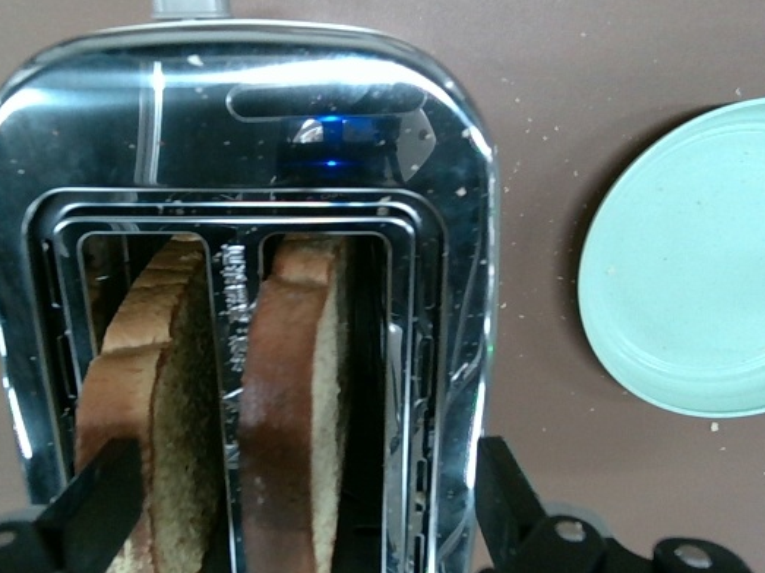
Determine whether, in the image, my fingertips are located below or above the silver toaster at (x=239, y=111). below
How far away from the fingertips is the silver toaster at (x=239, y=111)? 0.097 m
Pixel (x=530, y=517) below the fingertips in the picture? yes
